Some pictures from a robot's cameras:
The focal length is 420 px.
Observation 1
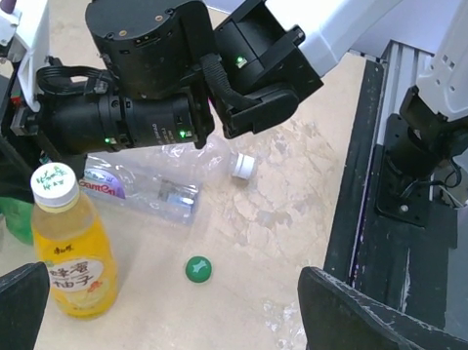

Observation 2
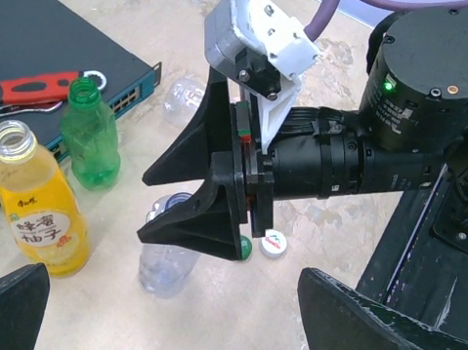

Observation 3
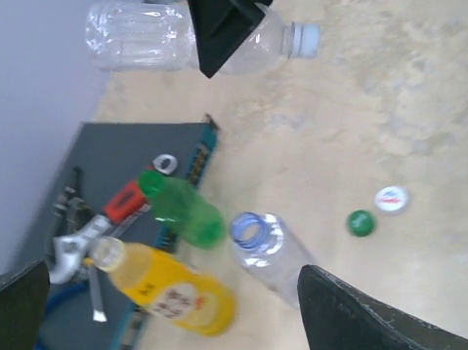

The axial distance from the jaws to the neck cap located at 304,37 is 28.4cm.
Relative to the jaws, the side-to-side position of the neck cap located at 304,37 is 10.7cm right.
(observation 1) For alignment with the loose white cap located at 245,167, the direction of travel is right.
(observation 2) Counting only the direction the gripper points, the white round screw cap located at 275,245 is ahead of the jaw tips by 22.4cm.
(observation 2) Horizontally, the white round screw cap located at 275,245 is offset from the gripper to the right.
